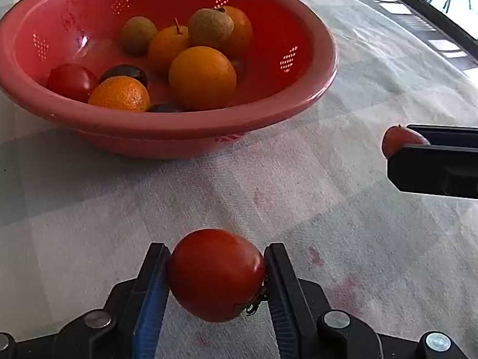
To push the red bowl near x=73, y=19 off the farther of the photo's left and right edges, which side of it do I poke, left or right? left
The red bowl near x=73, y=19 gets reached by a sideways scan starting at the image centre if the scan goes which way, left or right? left
